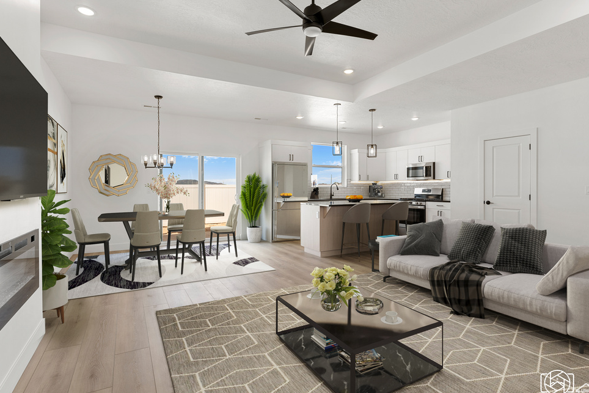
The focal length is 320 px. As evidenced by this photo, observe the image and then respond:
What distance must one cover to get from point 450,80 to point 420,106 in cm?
141

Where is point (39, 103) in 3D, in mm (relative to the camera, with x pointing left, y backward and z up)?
(1828, -2292, 664)

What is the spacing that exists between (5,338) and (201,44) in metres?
3.45

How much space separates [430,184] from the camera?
7.75m

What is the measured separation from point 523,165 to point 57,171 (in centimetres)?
677

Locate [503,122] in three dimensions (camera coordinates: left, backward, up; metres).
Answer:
(-3.35, -5.25, 1.19)

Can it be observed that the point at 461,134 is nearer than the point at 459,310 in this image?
No

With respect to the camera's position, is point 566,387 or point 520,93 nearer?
point 566,387

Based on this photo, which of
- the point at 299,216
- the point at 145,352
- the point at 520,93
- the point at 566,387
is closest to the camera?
the point at 566,387

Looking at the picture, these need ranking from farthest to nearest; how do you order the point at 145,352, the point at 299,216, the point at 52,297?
the point at 299,216 → the point at 52,297 → the point at 145,352

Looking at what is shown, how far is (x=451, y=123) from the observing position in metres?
6.05

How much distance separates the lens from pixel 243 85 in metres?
4.57

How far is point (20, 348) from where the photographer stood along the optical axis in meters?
1.99

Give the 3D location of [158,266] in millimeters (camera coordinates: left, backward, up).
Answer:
(1794, -4214, -919)

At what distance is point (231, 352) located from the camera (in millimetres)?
2281

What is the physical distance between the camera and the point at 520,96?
5.01 meters

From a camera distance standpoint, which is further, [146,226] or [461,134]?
[461,134]

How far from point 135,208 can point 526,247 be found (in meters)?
5.42

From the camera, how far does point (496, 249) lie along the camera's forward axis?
3.42m

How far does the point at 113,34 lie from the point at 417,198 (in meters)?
6.73

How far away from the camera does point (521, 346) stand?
2.37 meters

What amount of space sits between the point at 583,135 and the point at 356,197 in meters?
3.42

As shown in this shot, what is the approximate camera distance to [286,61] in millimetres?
4442
